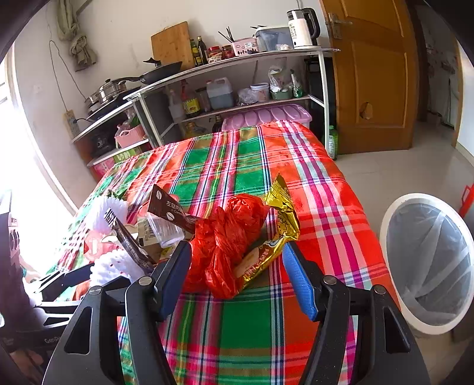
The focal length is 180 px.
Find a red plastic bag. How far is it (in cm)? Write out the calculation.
Pixel: (224, 235)
Opposite edges: (195, 234), (244, 252)
Size in the image = sqrt((244 - 195)^2 + (252 - 234)^2) = 52 px
Actual size: about 4.5 cm
Distance = focal length * actual size / size in the image = 180 * 4.5 / 52 = 15.6 cm
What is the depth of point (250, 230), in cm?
15.6
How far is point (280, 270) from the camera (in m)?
0.154
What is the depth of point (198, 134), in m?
1.271
